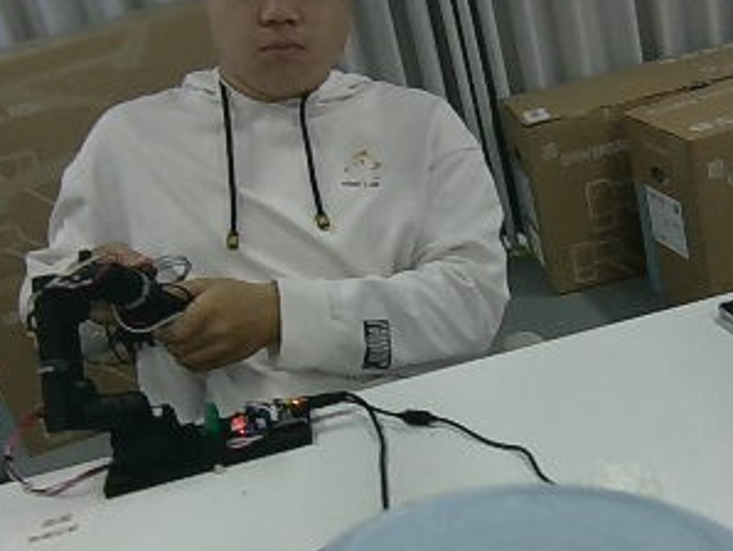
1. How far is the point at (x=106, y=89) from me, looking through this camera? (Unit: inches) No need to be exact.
Depth: 110 inches.
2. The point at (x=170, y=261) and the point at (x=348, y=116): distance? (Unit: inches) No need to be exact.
~11 inches
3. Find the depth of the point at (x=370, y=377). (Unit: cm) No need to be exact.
130 centimetres, roughly.
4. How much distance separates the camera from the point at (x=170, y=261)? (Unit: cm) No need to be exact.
Roughly 136 centimetres from the viewpoint.
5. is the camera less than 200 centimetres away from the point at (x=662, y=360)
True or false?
true
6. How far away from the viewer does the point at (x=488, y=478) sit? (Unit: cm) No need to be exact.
It's 92 centimetres away.
